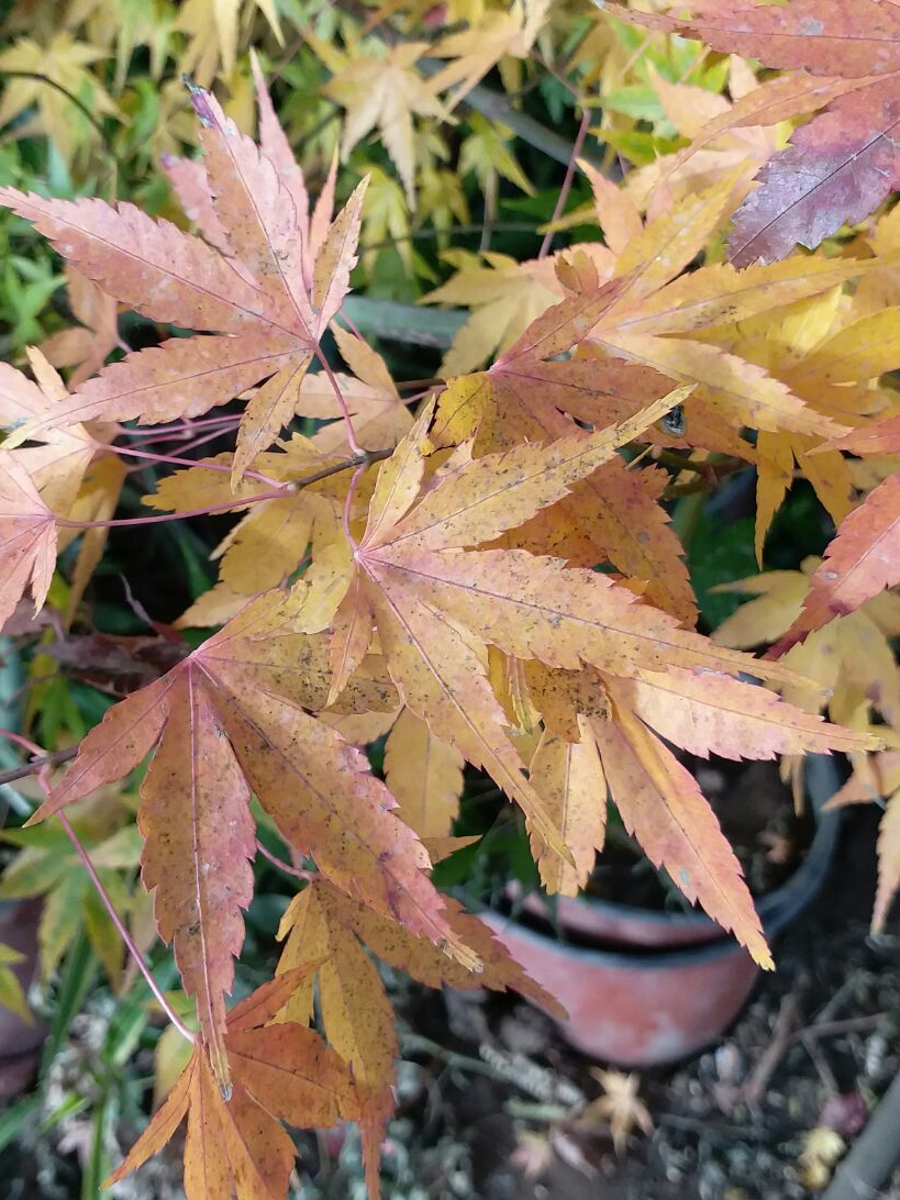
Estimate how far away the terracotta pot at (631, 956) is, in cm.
53.5
